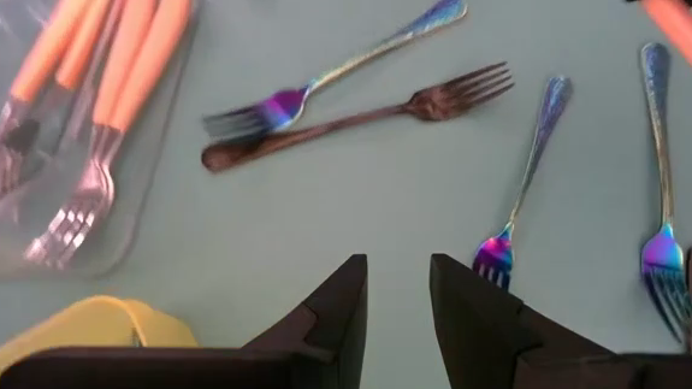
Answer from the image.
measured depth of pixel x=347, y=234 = 24.1cm
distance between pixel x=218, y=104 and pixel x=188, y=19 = 6.8cm
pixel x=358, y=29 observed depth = 28.3cm
